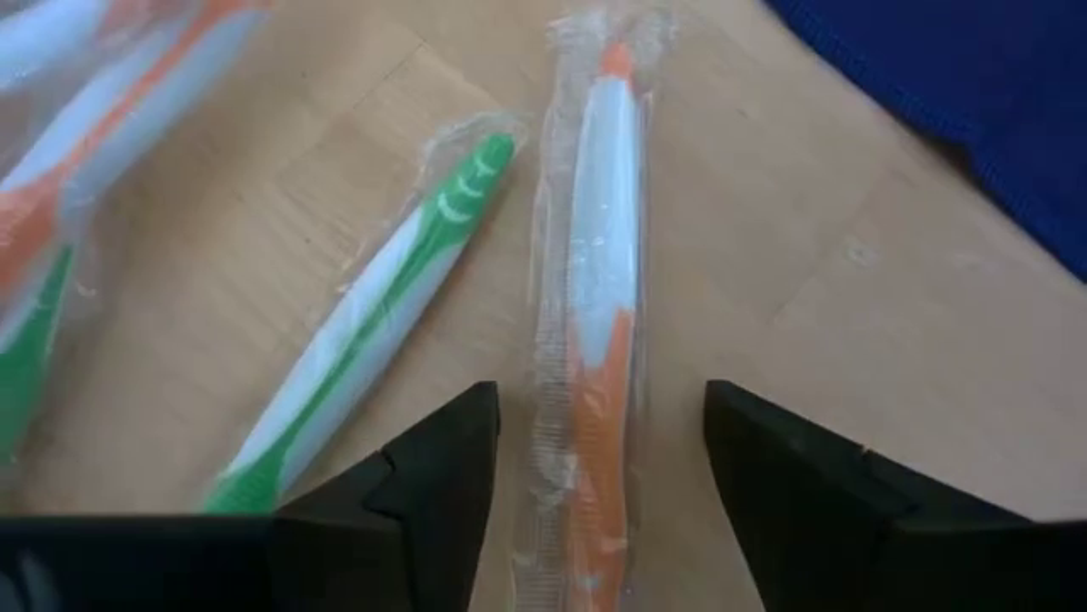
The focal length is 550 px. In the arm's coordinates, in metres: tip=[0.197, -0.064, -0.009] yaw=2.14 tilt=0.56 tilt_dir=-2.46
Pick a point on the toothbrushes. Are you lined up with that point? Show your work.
Toothbrushes: pixel (586, 289)
Spot straight below the gripper: (598, 401)
Gap right in the image: about -0.002 m
Gap up in the image: about 0.021 m
Image right, in the arm's axes = (cos(yaw), sin(yaw)) = (cos(2.14), sin(2.14)) = (-0.539, 0.842)
Image up, in the arm's axes = (-sin(yaw), cos(yaw)) = (-0.842, -0.539)
Move = gap right * image right + gap up * image up = -0.002 * (-0.539, 0.842) + 0.021 * (-0.842, -0.539) = (-0.017, -0.013) m
New position = tip + move = (0.197, -0.064) + (-0.017, -0.013) = (0.180, -0.077) m
Distance to move = sqrt((-0.017)^2 + (-0.013)^2) = 0.021 m
Lined up (within 0.02 m)? 0.021 >= 0.02, so no
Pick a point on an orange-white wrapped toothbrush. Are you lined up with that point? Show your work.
Orange-white wrapped toothbrush: pixel (598, 255)
Spot straight below the gripper: (598, 401)
Gap right in the image: about 0.000 m
Gap up in the image: about 0.028 m
Image right, in the arm's axes = (cos(yaw), sin(yaw)) = (cos(2.14), sin(2.14)) = (-0.539, 0.842)
Image up, in the arm's axes = (-sin(yaw), cos(yaw)) = (-0.842, -0.539)
Move = gap right * image right + gap up * image up = 0.000 * (-0.539, 0.842) + 0.028 * (-0.842, -0.539) = (-0.024, -0.015) m
New position = tip + move = (0.197, -0.064) + (-0.024, -0.015) = (0.173, -0.079) m
Distance to move = sqrt((-0.024)^2 + (-0.015)^2) = 0.028 m
Lined up (within 0.02 m)? 0.028 >= 0.02, so no
